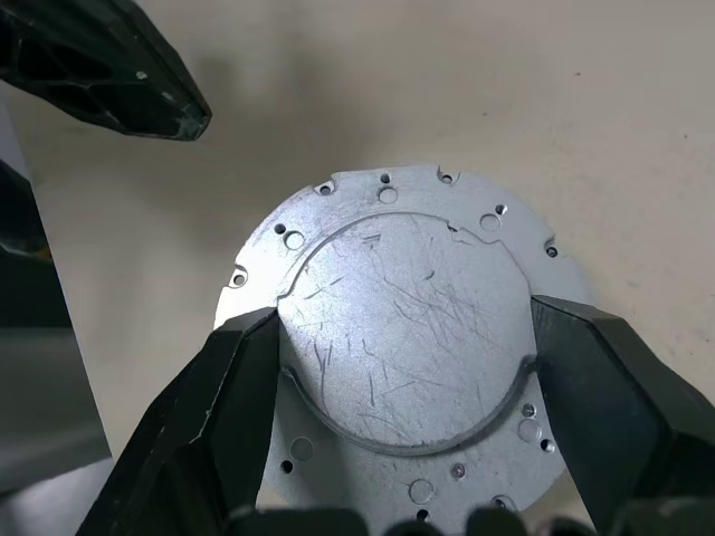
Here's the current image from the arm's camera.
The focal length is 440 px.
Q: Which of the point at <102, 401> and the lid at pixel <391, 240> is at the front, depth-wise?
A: The lid at pixel <391, 240>.
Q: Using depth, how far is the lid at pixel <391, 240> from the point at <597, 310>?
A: 4.5 cm.
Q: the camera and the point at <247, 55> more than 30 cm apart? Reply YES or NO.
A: NO.
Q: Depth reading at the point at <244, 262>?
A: 10.7 cm.
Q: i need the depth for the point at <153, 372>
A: 13.7 cm.
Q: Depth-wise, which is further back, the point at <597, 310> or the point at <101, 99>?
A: The point at <101, 99>.
